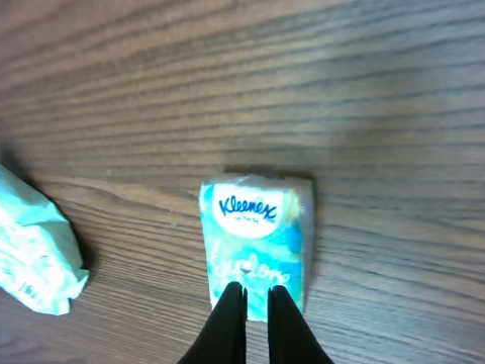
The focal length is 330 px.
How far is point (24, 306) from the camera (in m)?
0.285
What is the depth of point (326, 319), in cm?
18.9
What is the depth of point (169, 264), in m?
0.216
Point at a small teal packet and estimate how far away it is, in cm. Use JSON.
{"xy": [256, 207], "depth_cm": 15.3}
